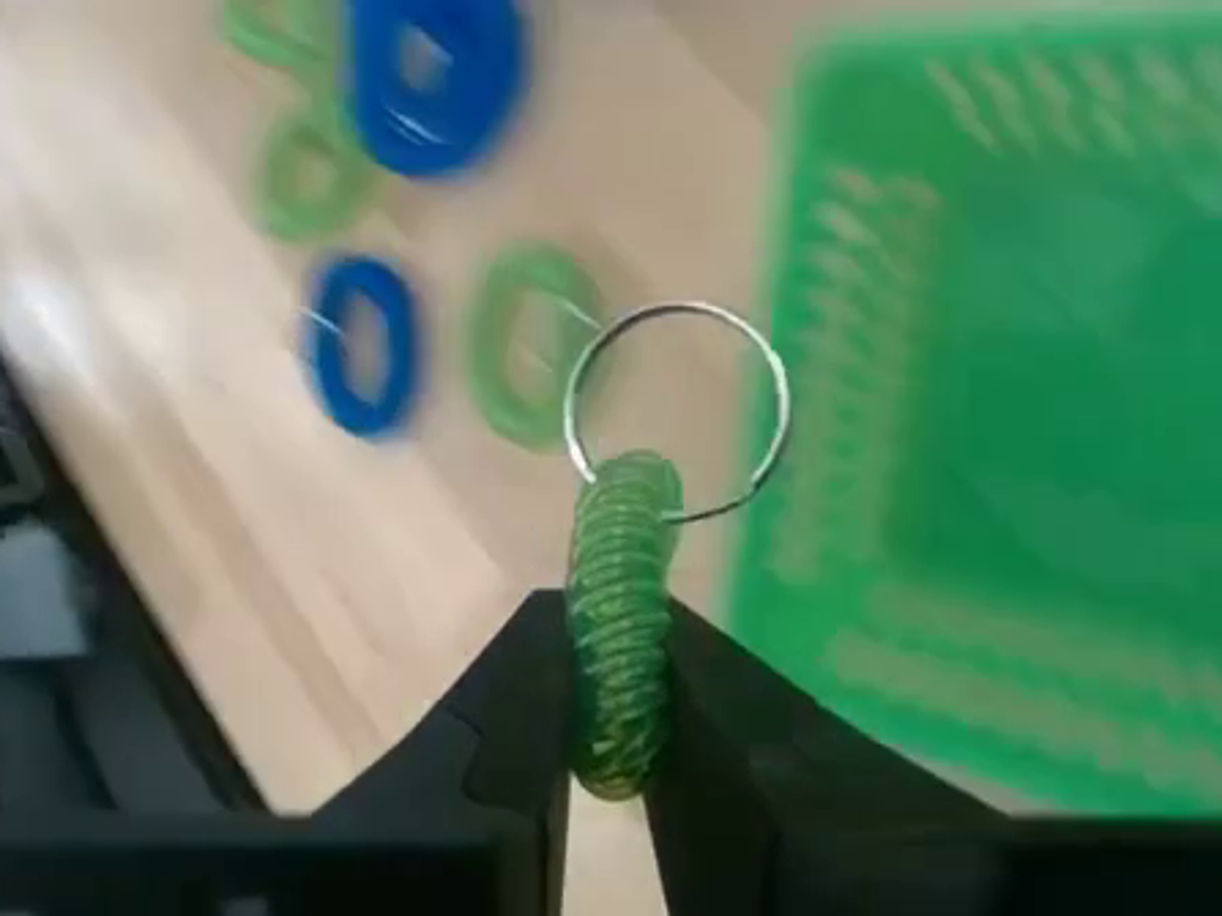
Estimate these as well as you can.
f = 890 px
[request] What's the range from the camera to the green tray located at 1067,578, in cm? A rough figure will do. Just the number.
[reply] 18
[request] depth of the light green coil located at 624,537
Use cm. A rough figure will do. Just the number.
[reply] 10
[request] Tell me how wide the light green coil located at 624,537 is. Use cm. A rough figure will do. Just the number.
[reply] 1
